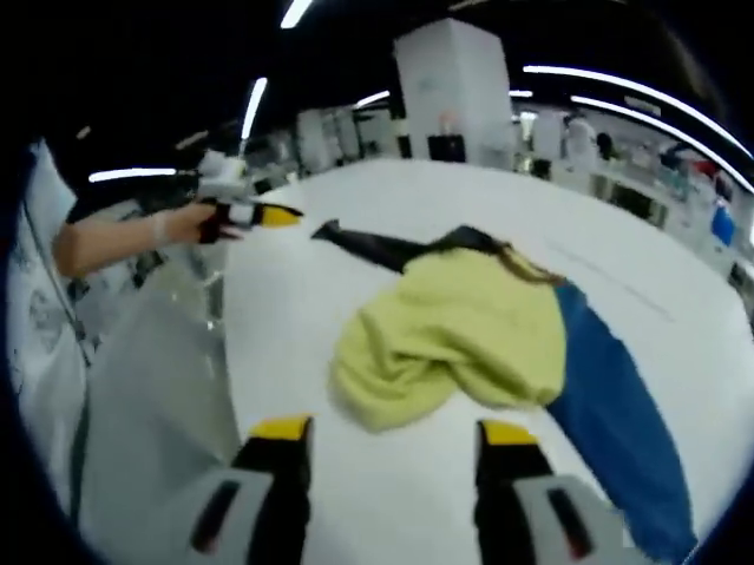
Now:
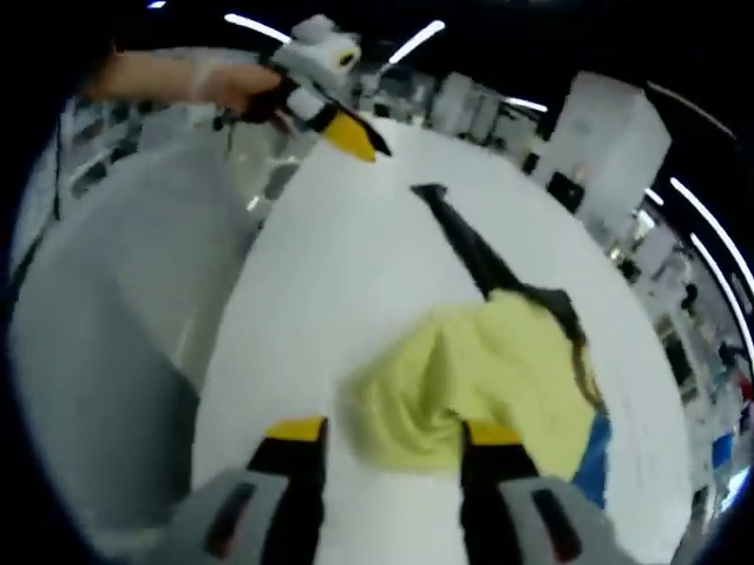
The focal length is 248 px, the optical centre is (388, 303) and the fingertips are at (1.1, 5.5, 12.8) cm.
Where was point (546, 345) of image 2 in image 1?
[472, 272]
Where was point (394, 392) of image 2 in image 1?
[356, 367]
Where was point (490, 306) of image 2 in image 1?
[406, 276]
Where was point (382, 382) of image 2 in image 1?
[346, 366]
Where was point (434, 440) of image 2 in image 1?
[405, 383]
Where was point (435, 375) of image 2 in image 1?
[377, 341]
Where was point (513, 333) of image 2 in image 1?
[436, 282]
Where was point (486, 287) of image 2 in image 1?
[398, 266]
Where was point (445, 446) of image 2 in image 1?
[417, 383]
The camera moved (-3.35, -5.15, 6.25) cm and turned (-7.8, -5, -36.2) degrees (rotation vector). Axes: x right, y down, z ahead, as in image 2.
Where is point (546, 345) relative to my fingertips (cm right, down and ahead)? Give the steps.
In image 1: (472, 272)
Lens distortion: too large to triangulate
Depth ≈ 26.7 cm
Right of the camera ≈ 20.3 cm
Down from the camera ≈ 5.3 cm
From the fingertips = (right, down, depth) - fingertips = (20.3, 5.3, 26.7) - (1.1, 5.5, 12.8) = (19.2, -0.2, 13.9) cm
Between the fingers? no
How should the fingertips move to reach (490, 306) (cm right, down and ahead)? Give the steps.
In image 1: (406, 276)
Lens distortion: too large to triangulate
Depth ≈ 27.1 cm
Right of the camera ≈ 11.9 cm
Down from the camera ≈ 0.3 cm
From the fingertips = (right, down, depth) - fingertips = (11.9, 0.3, 27.1) - (1.1, 5.5, 12.8) = (10.8, -5.2, 14.3) cm
Between the fingers? no
